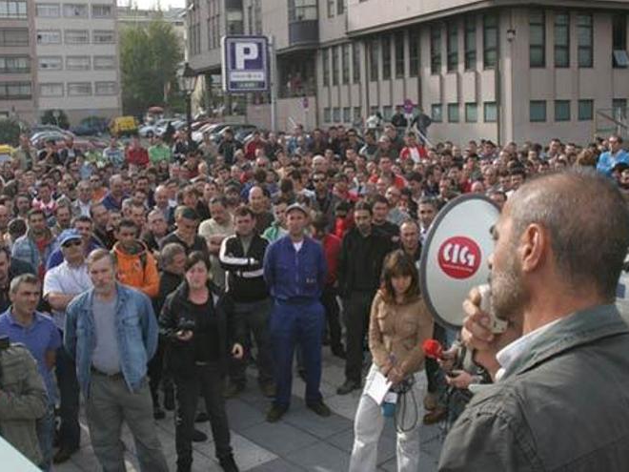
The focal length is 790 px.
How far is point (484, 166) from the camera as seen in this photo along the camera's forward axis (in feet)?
46.6

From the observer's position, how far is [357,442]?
5735 millimetres

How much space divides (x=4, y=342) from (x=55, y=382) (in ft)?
8.64

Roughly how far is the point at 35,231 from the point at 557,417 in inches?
311

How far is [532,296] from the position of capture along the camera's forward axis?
1.67 m

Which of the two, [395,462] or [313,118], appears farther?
[313,118]

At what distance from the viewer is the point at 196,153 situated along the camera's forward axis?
2167cm

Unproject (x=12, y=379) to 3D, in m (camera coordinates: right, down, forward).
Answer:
(-1.73, 0.82, 4.53)

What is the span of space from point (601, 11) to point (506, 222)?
99.2 ft

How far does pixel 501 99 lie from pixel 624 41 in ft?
19.1

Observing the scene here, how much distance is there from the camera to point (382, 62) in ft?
116

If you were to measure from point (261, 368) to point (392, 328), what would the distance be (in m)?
2.55

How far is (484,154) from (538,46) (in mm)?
12359

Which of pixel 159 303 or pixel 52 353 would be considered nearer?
pixel 52 353

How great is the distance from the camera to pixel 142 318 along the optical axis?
5.93 metres

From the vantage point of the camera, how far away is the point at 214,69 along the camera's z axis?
5337 centimetres

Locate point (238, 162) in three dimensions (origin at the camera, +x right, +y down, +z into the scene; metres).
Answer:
(-1.59, -1.54, 16.55)

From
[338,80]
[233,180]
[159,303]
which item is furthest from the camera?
[338,80]

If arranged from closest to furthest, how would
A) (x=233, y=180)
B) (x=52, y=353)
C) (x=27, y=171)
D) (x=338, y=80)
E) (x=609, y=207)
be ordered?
(x=609, y=207) → (x=52, y=353) → (x=233, y=180) → (x=27, y=171) → (x=338, y=80)

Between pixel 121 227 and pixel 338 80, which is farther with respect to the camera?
pixel 338 80

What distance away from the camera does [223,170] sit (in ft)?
48.3

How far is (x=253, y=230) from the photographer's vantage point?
326 inches

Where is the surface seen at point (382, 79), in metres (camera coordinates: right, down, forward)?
(3.06, -7.02, 35.37)
